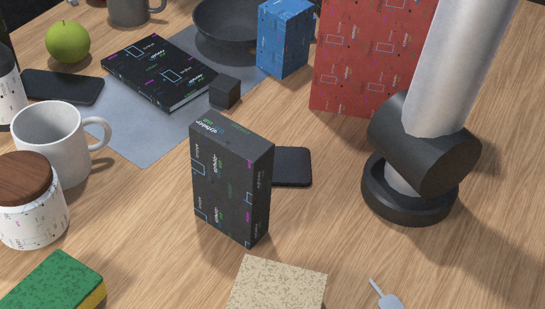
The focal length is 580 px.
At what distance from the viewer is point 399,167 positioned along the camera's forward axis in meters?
0.746

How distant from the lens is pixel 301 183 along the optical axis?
830 millimetres

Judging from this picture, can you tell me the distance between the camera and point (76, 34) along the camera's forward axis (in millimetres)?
966

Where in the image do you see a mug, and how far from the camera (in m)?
(54, 128), 0.837 m

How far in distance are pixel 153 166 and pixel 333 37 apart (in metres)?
0.324

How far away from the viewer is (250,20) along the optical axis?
1110mm

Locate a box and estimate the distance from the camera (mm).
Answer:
(283, 36), 940 mm

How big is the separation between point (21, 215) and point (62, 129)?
19.1cm

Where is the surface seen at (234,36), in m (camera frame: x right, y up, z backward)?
(-0.070, 0.219, -1.081)

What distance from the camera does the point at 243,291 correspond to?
64.5 cm

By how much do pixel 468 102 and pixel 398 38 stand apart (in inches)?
7.47

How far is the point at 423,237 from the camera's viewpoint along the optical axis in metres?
0.785

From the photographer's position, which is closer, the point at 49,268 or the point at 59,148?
the point at 49,268

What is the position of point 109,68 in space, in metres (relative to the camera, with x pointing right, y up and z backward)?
(-0.276, 0.145, -0.985)

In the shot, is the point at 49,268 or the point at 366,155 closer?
the point at 49,268

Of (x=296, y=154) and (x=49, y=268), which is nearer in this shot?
(x=49, y=268)

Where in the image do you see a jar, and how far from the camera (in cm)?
(30, 201), 68.0 cm

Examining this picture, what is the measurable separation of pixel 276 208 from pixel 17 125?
36.8cm

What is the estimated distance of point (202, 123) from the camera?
67.6 centimetres

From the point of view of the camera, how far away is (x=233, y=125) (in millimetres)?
676
